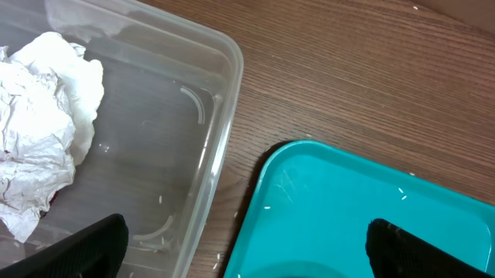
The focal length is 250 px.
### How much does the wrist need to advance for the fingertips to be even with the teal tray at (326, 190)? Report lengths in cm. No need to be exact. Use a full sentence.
The gripper's remaining advance to be level with the teal tray at (326, 190) is 14cm.

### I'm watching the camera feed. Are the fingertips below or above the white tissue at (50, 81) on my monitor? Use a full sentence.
In the shot, the fingertips are below the white tissue at (50, 81).

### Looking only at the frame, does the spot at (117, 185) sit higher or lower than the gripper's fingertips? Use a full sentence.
The spot at (117, 185) is higher in the frame.

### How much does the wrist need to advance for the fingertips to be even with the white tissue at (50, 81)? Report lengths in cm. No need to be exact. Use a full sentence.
The gripper's remaining advance to be level with the white tissue at (50, 81) is 11cm.

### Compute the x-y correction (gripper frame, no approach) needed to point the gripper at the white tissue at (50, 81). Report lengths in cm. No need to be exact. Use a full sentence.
To line the gripper up with the white tissue at (50, 81) in its own frame, it should move 15cm to the left and 3cm up.

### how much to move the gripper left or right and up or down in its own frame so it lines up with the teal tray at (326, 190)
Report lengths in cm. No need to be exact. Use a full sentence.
The sideways and vertical offset from the gripper's axis to the teal tray at (326, 190) is 8cm to the right and 9cm down.

